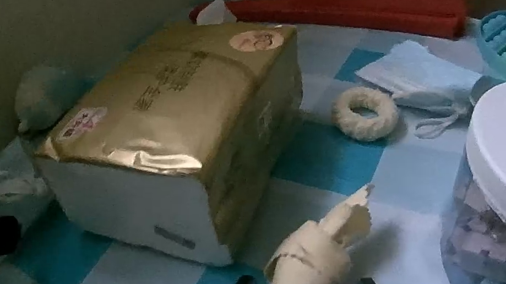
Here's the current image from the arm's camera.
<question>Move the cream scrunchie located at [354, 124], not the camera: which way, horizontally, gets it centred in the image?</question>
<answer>Left</answer>
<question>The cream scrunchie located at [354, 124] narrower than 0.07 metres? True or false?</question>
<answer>True</answer>
